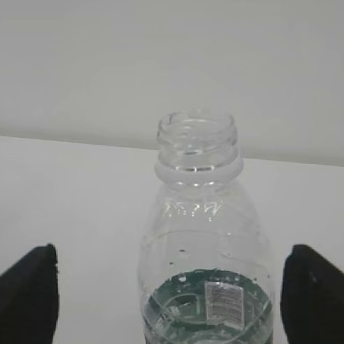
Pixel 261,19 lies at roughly 42.6 centimeters from the camera.
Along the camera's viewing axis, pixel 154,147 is 54.0 centimeters out.
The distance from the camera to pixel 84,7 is 47.5 centimeters.
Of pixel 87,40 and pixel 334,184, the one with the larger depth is pixel 87,40.
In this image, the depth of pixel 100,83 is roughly 51.7 centimeters.
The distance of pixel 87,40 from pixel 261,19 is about 19.7 centimeters.
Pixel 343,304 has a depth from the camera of 8.5 centimeters.
